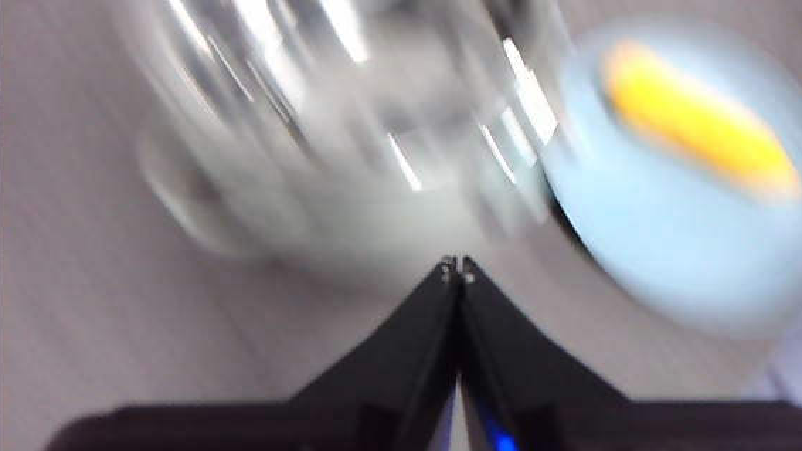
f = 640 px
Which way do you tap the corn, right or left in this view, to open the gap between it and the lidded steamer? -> right
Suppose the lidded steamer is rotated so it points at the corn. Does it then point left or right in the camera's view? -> right
